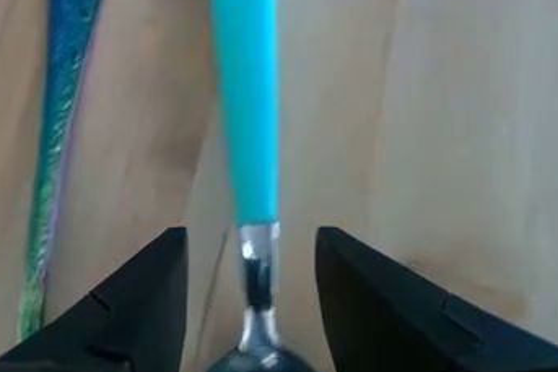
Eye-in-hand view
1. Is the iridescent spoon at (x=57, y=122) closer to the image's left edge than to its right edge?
yes
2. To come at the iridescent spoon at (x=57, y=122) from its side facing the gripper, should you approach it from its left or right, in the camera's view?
right
